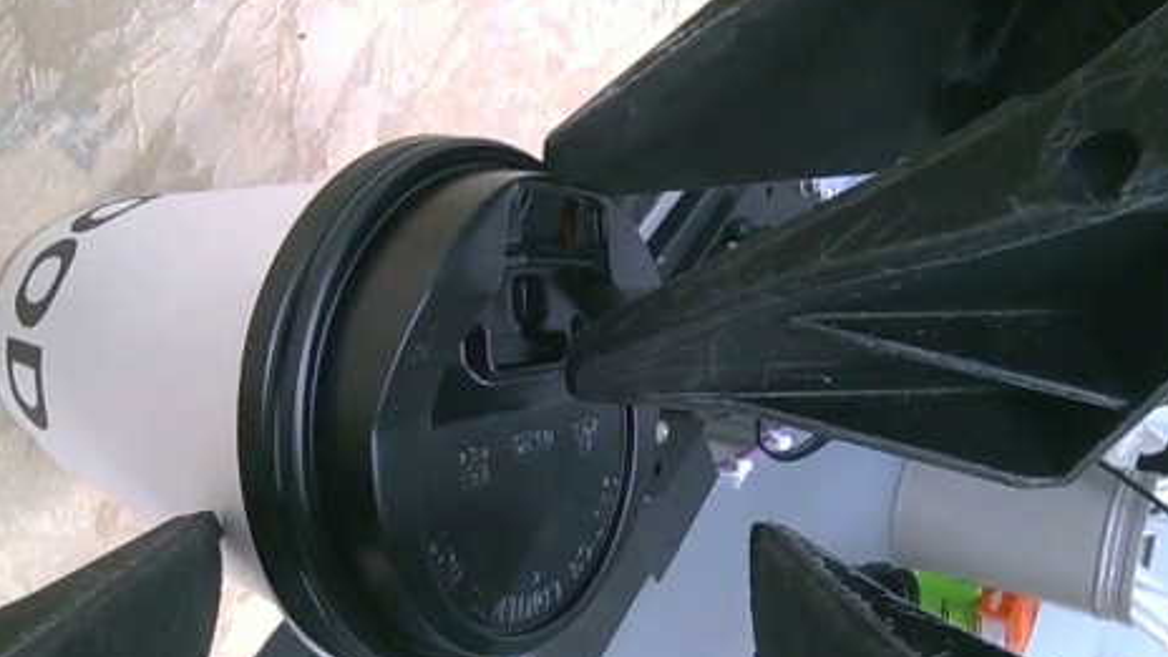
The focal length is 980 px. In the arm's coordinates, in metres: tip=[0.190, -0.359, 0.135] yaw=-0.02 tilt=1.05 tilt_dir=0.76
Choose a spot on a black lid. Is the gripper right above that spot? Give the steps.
Black lid: pixel (444, 502)
Spot straight below the gripper: (477, 539)
Offset right in the picture ≈ -0.007 m
Offset up in the picture ≈ 0.008 m
Picture right, in the arm's axes = (cos(yaw), sin(yaw)) = (cos(-0.02), sin(-0.02)) = (1.000, -0.020)
Picture up, in the arm's axes = (-sin(yaw), cos(yaw)) = (0.020, 1.000)
Move = offset right × picture right + offset up × picture up = -0.007 × (1.000, -0.020) + 0.008 × (0.020, 1.000) = (-0.007, 0.008) m
New position = tip + move = (0.190, -0.359) + (-0.007, 0.008) = (0.183, -0.351) m
Length of the move = √((-0.007)² + 0.008²) = 0.011 m
Lined up (within 0.02 m)? 0.011 < 0.02, so yes
